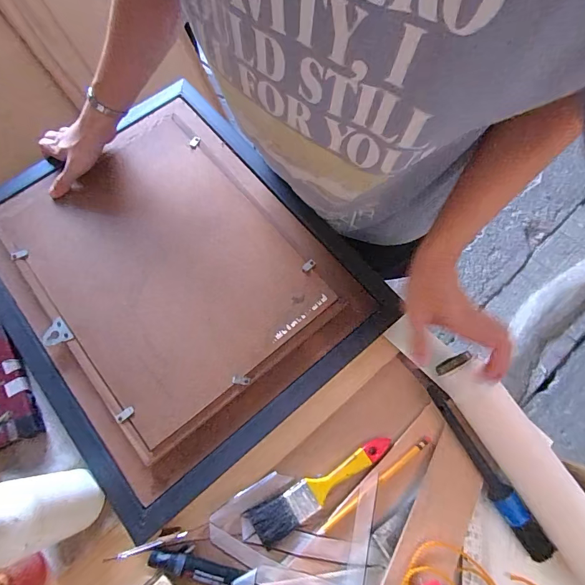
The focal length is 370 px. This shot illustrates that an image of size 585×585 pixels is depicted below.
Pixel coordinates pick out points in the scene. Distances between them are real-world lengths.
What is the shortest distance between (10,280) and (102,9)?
3.385ft

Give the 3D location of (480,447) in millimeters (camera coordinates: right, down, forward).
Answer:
(235, 195, 471)

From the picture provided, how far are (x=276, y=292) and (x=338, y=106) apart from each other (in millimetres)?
273

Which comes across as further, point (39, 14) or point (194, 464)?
point (39, 14)

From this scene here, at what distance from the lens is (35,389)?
472mm

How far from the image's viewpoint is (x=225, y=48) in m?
0.31

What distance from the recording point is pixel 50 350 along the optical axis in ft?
1.52

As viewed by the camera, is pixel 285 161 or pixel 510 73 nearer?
pixel 510 73

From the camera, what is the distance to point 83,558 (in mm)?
413

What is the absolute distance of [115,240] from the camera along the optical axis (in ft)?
1.73

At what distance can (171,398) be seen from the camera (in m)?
0.45

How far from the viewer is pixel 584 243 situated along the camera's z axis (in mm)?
1468

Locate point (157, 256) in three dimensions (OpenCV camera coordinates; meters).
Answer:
(-0.194, -0.052, 0.515)

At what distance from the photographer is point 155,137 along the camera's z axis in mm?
586

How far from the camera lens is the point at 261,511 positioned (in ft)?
1.46

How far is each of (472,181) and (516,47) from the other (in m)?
0.20

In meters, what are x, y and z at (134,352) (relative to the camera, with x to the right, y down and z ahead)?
(-0.208, 0.079, 0.470)

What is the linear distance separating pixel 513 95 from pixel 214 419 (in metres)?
0.43

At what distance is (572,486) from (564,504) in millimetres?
24

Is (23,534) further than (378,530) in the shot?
No

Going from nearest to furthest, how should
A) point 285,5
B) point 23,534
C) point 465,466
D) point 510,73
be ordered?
point 510,73, point 285,5, point 23,534, point 465,466

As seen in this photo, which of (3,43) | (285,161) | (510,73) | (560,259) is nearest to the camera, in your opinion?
(510,73)

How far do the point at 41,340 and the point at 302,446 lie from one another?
37.3 cm
